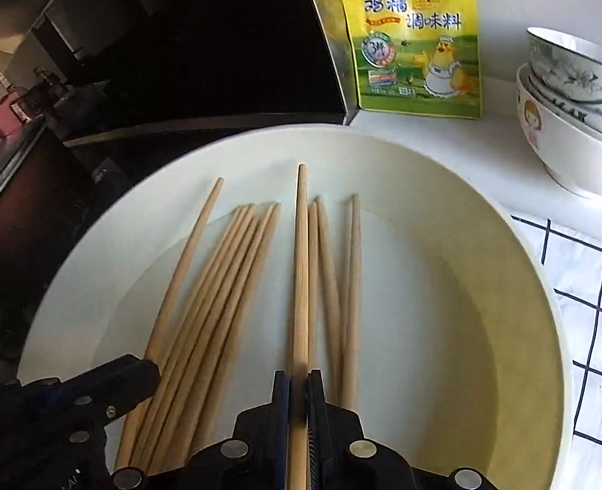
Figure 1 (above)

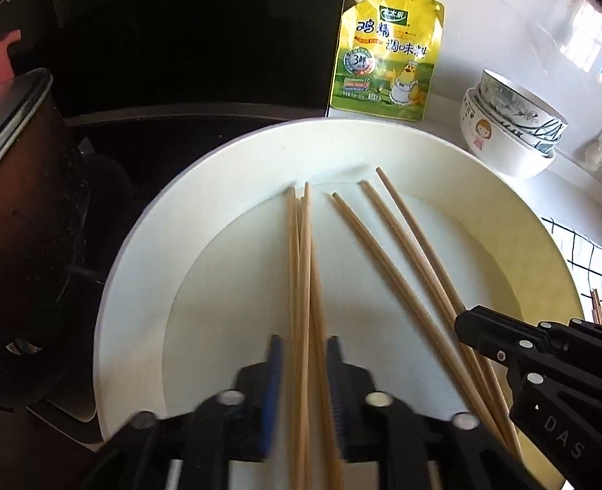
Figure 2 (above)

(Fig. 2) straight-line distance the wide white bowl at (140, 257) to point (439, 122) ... 40.0cm
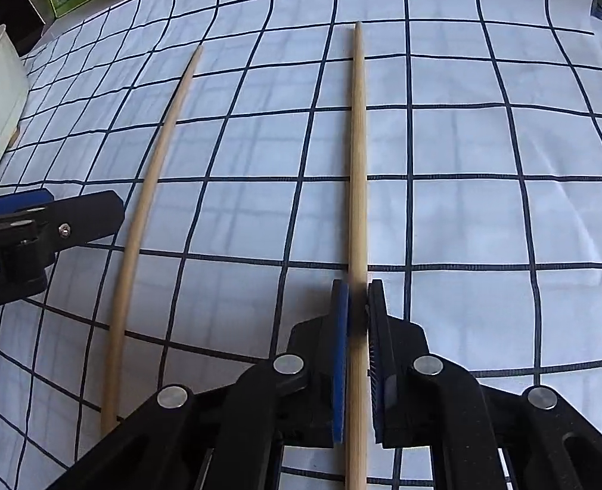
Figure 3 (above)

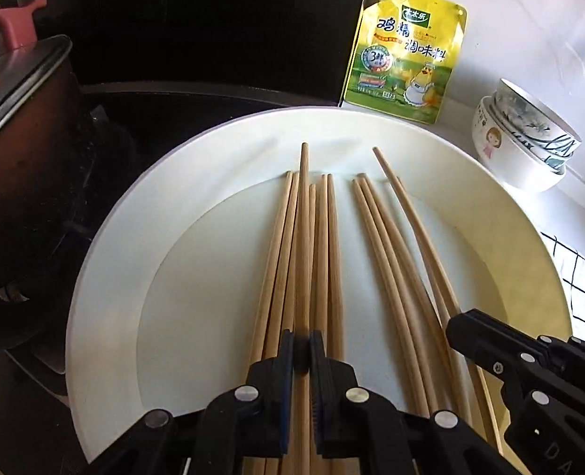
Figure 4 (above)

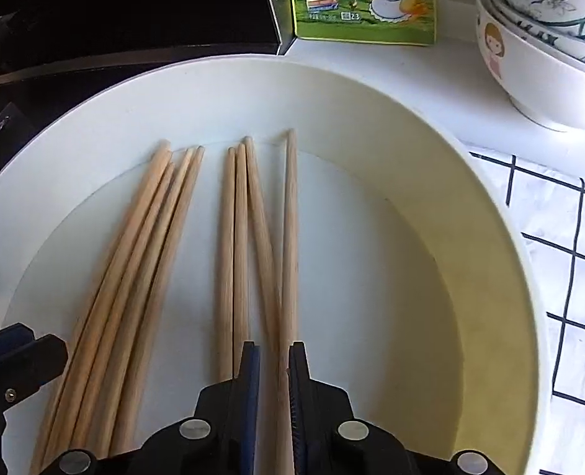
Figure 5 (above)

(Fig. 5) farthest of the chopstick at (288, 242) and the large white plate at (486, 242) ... the chopstick
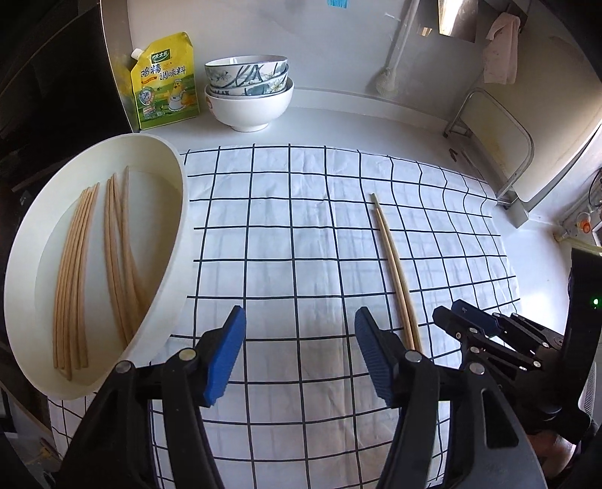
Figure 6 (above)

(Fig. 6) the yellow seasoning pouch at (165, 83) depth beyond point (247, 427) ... 12.0cm
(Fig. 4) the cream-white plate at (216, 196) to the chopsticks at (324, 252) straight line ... 8.5cm
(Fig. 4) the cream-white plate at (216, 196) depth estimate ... 19.9cm
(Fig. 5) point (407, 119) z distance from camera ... 14.4cm
